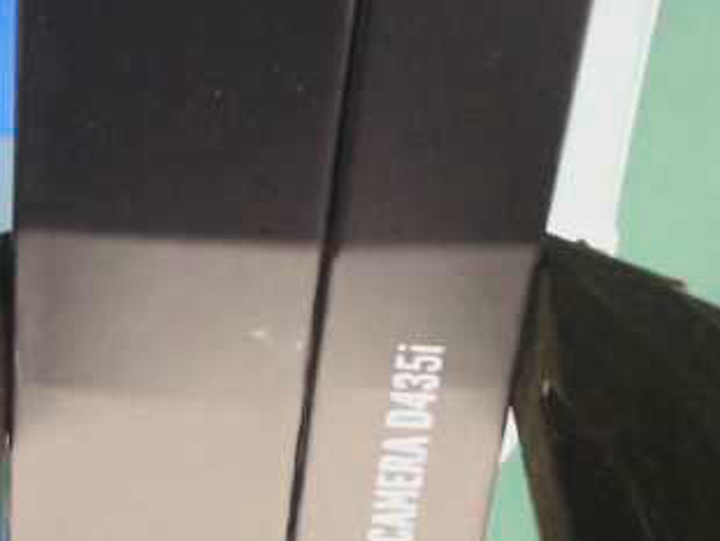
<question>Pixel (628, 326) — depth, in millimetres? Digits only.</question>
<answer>118</answer>
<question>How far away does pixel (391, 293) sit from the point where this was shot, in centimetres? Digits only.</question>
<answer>14.1</answer>
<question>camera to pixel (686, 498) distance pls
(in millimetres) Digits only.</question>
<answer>105</answer>
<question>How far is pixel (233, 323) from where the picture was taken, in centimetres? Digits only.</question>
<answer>14.1</answer>
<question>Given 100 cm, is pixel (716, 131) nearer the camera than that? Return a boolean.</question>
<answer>true</answer>
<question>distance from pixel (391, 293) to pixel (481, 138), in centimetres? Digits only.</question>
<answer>1.8</answer>
